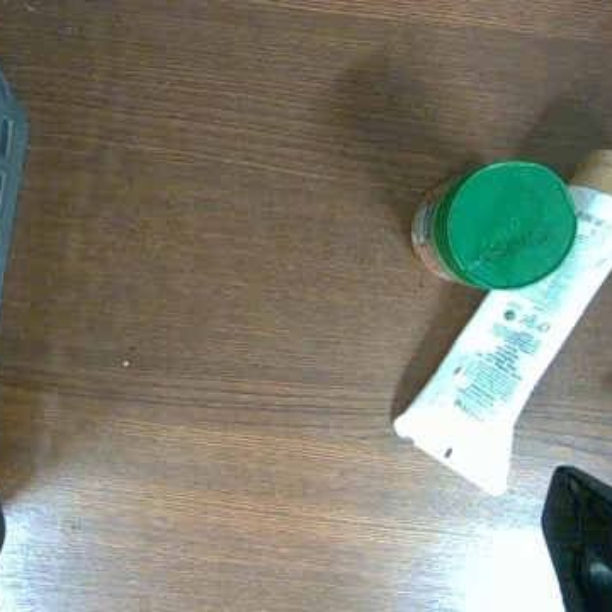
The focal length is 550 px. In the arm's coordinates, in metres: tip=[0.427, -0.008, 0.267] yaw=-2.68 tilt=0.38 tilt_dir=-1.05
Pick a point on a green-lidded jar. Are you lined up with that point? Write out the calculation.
Green-lidded jar: at (497, 220)
Where the gripper would land: (286, 327)
Offset right in the picture ≈ 0.106 m
Offset up in the picture ≈ 0.065 m
Picture right, in the arm's axes = (cos(yaw), sin(yaw)) = (cos(-2.68), sin(-2.68)) = (-0.895, -0.445)
Picture up, in the arm's axes = (-sin(yaw), cos(yaw)) = (0.445, -0.895)
Move = offset right × picture right + offset up × picture up = 0.106 × (-0.895, -0.445) + 0.065 × (0.445, -0.895) = (-0.066, -0.105) m
Target = tip + move = (0.427, -0.008) + (-0.066, -0.105) = (0.361, -0.113) m
Length of the move = √((-0.066)² + (-0.105)²) = 0.124 m
Lined up (within 0.02 m)? 0.124 ≥ 0.02, so no
